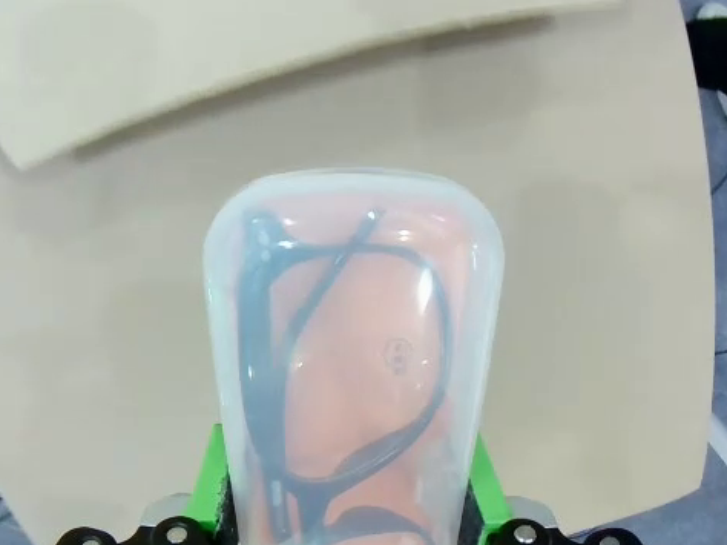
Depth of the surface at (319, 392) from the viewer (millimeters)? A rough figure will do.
I'd say 112 millimetres.
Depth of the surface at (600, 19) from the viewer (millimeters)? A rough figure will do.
I'd say 279 millimetres.
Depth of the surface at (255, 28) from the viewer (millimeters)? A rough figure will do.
I'd say 235 millimetres.
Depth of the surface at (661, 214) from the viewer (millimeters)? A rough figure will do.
I'd say 314 millimetres.
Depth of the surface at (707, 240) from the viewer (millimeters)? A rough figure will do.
I'd say 318 millimetres.
